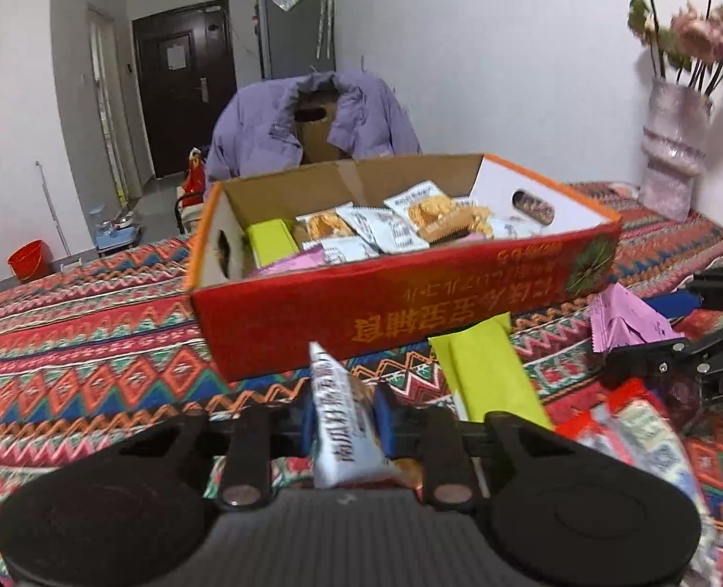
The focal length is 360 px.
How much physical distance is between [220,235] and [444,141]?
4.311ft

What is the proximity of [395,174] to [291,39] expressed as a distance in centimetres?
256.2

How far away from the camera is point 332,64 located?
239.4 cm

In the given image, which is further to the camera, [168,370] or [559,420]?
[168,370]

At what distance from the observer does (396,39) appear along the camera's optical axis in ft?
4.825

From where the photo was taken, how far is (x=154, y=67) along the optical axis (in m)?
3.135

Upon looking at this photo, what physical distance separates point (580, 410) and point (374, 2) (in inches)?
84.76

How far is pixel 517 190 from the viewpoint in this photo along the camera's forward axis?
369 millimetres

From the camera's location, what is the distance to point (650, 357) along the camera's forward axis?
5.54 inches

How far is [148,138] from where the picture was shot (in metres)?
3.569

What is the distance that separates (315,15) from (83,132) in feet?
6.392

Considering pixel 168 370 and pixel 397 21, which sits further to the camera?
pixel 397 21

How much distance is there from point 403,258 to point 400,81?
68.48 inches

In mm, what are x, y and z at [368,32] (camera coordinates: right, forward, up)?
(55, 1733, 1535)

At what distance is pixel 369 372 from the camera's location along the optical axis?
0.715ft

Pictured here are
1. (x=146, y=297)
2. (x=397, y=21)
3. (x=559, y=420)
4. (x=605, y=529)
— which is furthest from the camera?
(x=397, y=21)

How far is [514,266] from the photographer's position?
8.70 inches

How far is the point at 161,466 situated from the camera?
62mm

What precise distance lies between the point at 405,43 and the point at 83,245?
2.416 meters

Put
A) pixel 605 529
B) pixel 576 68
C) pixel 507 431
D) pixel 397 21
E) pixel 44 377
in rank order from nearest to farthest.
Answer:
pixel 605 529 → pixel 507 431 → pixel 44 377 → pixel 576 68 → pixel 397 21

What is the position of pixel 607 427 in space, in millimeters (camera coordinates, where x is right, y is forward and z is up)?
(124, 142, -66)

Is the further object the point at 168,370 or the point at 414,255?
the point at 168,370

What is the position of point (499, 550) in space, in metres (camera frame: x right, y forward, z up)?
(0.022, 0.044, -0.040)
